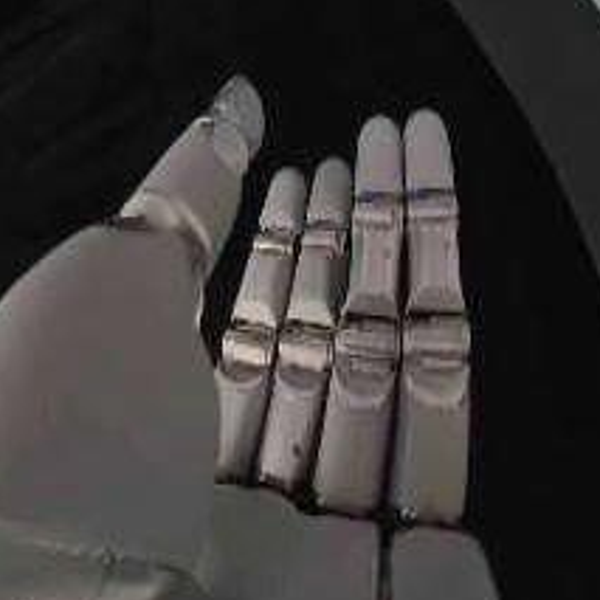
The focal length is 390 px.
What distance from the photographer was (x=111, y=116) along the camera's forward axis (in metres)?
0.734

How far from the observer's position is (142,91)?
73.3 centimetres

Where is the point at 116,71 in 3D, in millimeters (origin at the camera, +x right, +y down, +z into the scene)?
(-411, -437, 757)

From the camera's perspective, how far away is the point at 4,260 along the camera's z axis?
688 millimetres

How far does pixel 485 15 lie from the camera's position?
0.342 meters

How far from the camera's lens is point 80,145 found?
730 millimetres

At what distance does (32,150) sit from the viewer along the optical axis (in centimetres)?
75.1

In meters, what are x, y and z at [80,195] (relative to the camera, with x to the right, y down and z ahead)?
(-0.456, -0.178, 0.696)

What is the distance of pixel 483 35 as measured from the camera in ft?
1.182

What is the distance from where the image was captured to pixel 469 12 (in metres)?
0.368

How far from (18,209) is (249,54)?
24.16 inches

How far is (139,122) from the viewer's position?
2.351ft

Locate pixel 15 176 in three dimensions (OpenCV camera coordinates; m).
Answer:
(-0.694, -0.248, 0.739)
